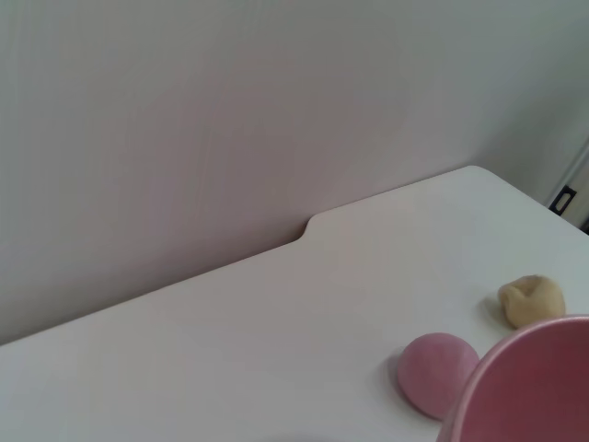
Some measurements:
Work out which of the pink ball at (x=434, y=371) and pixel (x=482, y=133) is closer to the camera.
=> the pink ball at (x=434, y=371)
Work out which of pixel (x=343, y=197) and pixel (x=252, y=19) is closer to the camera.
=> pixel (x=252, y=19)
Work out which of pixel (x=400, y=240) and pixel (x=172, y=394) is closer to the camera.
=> pixel (x=172, y=394)
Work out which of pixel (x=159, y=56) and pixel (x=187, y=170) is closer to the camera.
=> pixel (x=159, y=56)
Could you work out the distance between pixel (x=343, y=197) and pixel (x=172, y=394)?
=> 0.316 metres
